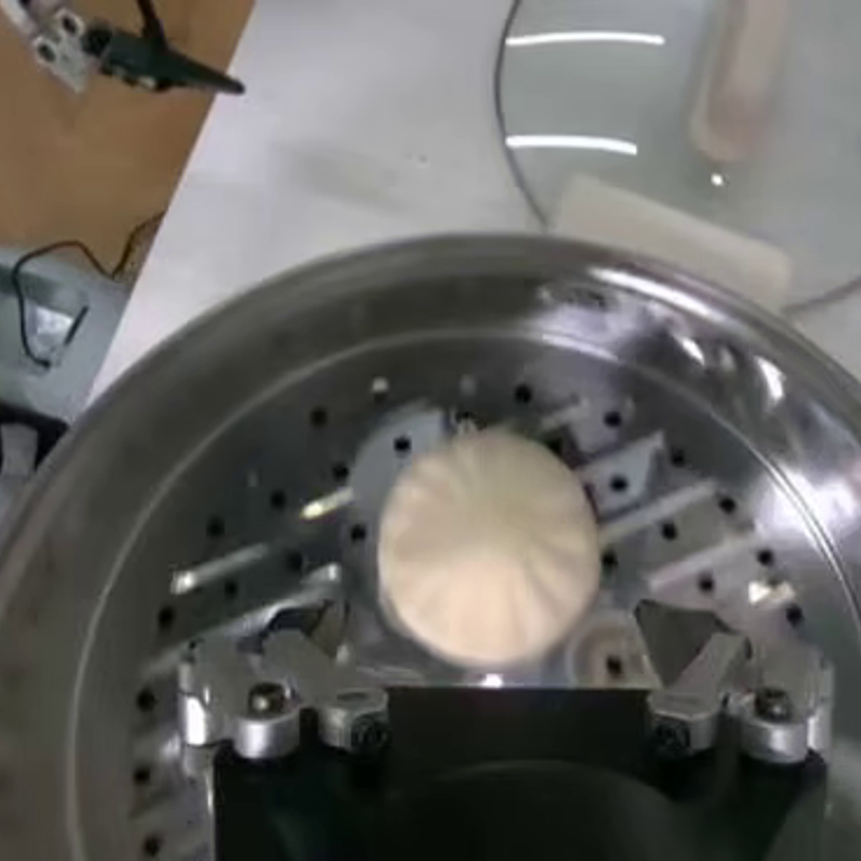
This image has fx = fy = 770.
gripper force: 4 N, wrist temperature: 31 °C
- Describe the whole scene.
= A gripper with silver, jointed fingers and a black body reaches over a round, shiny pan with small holes in its base. A pale, pleated bun sits in the pan. Behind it, a clear round lid rests on a white table, with a brown floor visible to the left.
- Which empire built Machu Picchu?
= The Inca Empire built Machu Picchu.
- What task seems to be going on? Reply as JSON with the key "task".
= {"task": "handling a bun in a steamer"}
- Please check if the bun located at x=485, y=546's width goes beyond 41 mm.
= Yes
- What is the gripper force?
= It reads 4 N.
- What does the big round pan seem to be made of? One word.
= Metal
